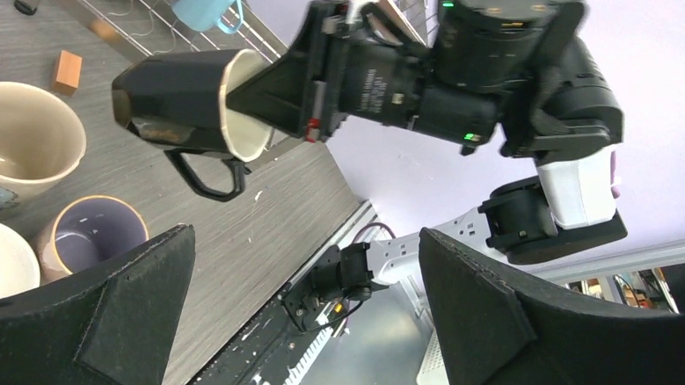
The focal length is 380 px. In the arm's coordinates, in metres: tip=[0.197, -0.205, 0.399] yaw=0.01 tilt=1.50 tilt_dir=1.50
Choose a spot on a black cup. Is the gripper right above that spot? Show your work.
Black cup: pixel (171, 90)
Spot straight below the gripper: (32, 353)
Offset right in the picture ~ -0.032 m (measured parallel to the ground, though from here the point appears right of the landing spot)
Offset up in the picture ~ 0.136 m
Picture right, in the arm's axes = (cos(yaw), sin(yaw)) = (cos(0.01), sin(0.01)) = (1.000, 0.010)
Picture up, in the arm's axes = (-sin(yaw), cos(yaw)) = (-0.010, 1.000)
Move = offset right * picture right + offset up * picture up = -0.032 * (1.000, 0.010) + 0.136 * (-0.010, 1.000) = (-0.033, 0.136) m
Target = tip + move = (0.197, -0.205) + (-0.033, 0.136) = (0.164, -0.069) m
Distance to move = sqrt((-0.033)**2 + 0.136**2) = 0.140 m
Lined up (within 0.02 m)? 0.140 >= 0.02, so no
